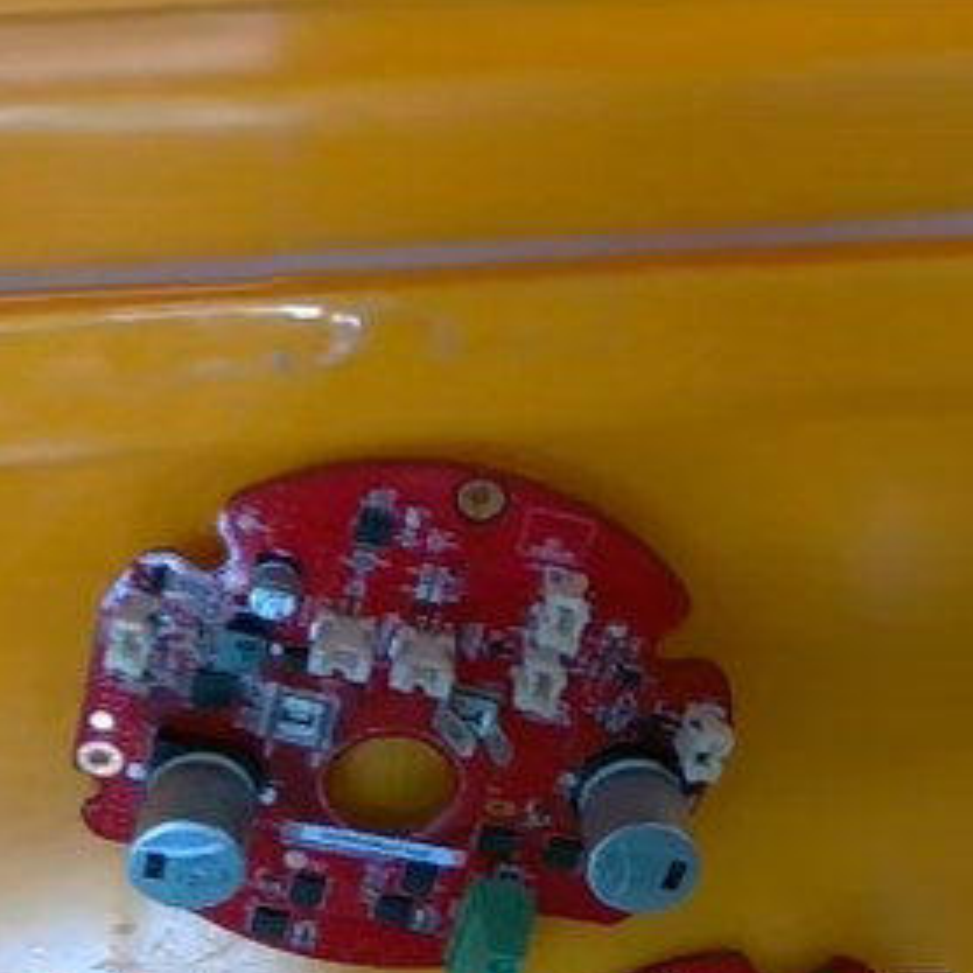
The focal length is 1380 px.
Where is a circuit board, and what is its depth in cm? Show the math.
Location: (519, 638)
Edge pixels: (82, 714), (729, 714)
Apparent size = 729 - 82 = 647 px
Real size ≈ 9.4 cm
Distance from the camera = focal length * real size / apparent size = 1380 * 9.4 / 647 = 20.0 cm
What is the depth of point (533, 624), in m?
0.192
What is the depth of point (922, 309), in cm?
13.0
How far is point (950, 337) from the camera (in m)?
0.131
